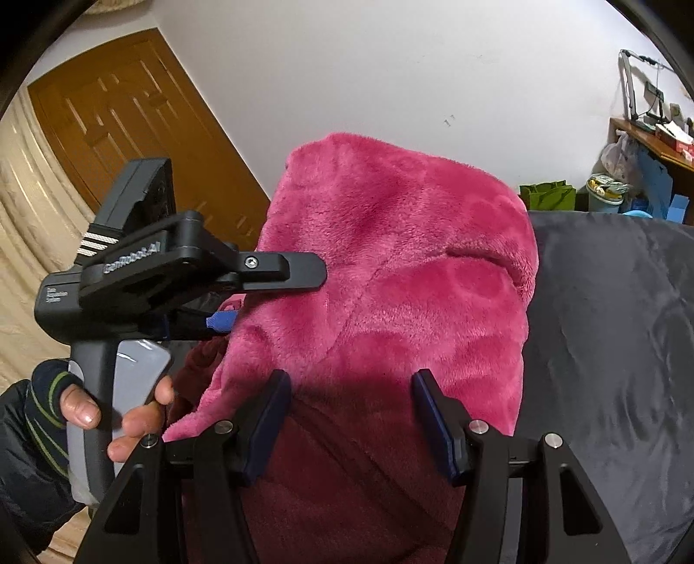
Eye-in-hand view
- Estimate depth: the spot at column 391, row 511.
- 75 mm
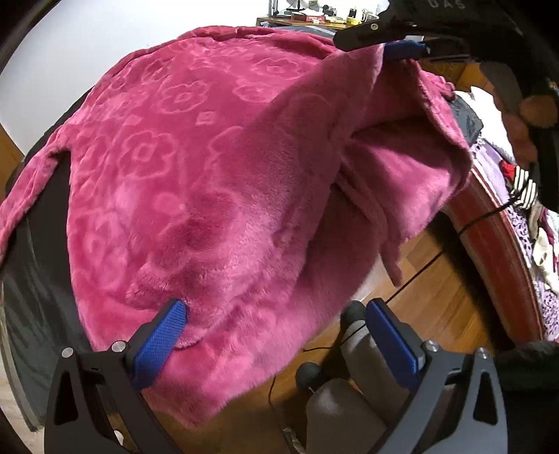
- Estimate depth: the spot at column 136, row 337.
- 65 mm
